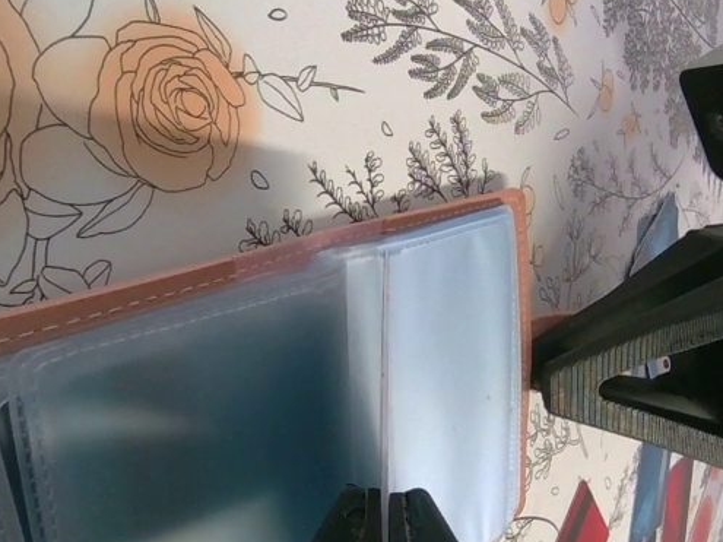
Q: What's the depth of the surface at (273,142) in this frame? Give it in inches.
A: 4.7 in.
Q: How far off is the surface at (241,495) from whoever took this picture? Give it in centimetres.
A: 11.0 cm.
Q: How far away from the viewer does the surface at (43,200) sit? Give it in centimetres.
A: 8.9 cm.
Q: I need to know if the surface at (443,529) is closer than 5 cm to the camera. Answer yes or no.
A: No.
